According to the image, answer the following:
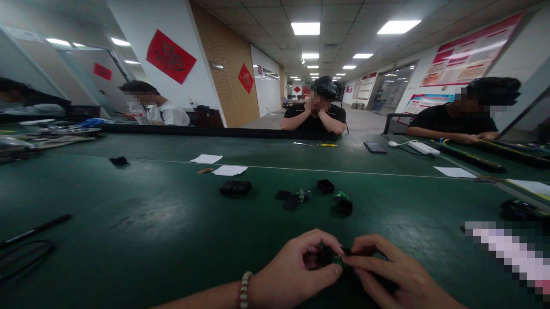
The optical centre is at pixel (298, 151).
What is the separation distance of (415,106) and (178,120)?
16.720ft

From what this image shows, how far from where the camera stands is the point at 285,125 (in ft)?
3.099

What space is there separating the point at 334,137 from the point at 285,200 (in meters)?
0.659

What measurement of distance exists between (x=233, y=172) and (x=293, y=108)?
787 mm

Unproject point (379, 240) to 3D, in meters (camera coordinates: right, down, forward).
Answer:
(0.124, 0.181, 0.212)

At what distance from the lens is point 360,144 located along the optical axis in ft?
2.644

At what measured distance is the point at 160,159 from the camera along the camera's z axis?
0.588 meters

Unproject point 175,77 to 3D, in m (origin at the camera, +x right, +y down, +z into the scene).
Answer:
(-2.040, -1.649, 2.283)

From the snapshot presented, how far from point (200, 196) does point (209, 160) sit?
0.255m

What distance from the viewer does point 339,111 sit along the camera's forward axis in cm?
104.4

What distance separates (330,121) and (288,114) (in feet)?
1.091

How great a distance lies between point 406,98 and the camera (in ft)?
13.661

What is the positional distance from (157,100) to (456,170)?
2.253m

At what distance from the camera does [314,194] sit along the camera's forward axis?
394 millimetres

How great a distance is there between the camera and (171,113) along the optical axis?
1314 mm

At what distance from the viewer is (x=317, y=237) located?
21.9cm

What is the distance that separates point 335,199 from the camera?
380 mm

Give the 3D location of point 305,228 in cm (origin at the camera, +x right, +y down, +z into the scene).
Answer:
(1.4, 22.3, 30.1)
